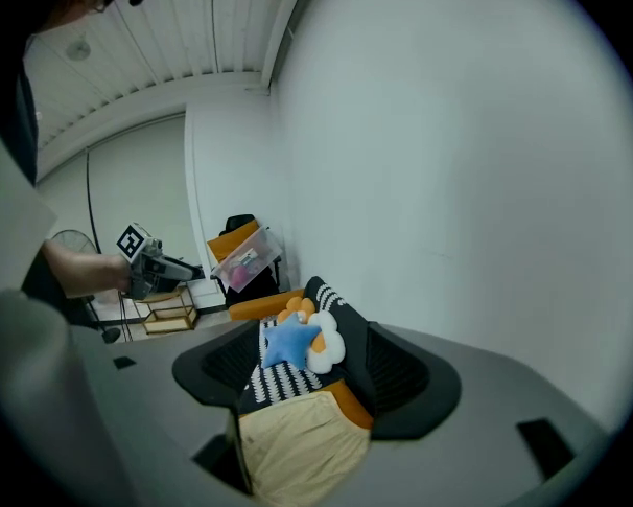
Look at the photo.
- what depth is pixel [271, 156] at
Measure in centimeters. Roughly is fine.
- I'd estimate 159 cm.
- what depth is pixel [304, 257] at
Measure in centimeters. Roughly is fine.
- I'd estimate 144 cm.
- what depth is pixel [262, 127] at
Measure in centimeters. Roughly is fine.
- I'd estimate 148 cm.
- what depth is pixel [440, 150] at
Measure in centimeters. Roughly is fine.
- I'd estimate 27 cm.
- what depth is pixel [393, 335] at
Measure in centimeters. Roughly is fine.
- I'd estimate 8 cm.
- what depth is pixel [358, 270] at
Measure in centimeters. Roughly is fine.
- I'd estimate 69 cm.
